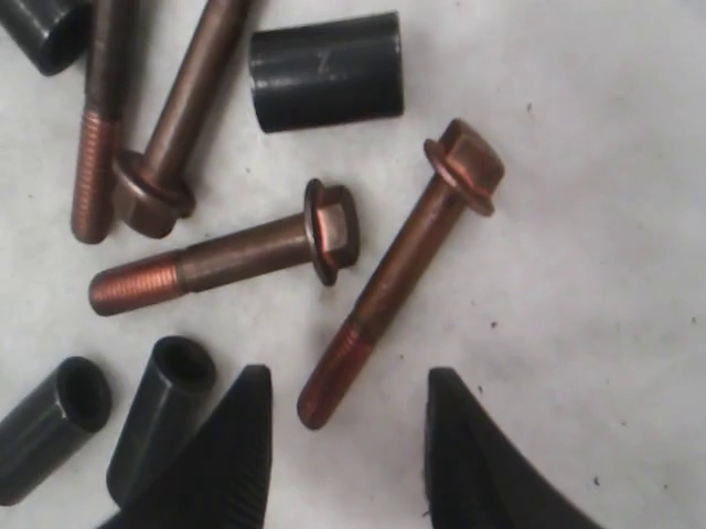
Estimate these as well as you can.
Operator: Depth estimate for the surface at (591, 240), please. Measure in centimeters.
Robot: 12.4 cm from the camera.
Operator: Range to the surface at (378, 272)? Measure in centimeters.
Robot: The surface at (378, 272) sits about 12.5 cm away.
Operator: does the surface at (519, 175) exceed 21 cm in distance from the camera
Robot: No.
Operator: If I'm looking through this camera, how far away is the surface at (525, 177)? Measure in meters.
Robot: Around 0.120 m.
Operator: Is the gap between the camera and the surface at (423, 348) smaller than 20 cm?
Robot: Yes.
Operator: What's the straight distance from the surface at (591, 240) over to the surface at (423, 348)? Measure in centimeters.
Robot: My estimate is 4.8 cm.
